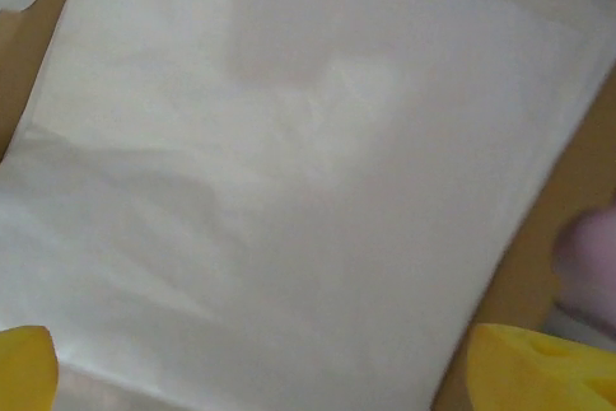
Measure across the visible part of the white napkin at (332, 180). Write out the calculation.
Real span ≈ 20.0 cm
Edges: (47, 57), (501, 253)
Span in pixels = √((501 - 47)² + (253 - 57)²) = 495 px
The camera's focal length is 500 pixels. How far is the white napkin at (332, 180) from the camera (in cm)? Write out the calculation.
Depth = focal length · real span / span in pixels = 500 · 20.0 / 495 = 20.2 cm
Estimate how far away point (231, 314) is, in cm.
18.5
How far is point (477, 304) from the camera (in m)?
0.21
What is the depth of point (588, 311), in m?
0.20
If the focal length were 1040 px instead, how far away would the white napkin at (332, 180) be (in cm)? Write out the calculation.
Depth = focal length · real span / span in pixels = 1040 · 20.0 / 495 = 42.0 cm
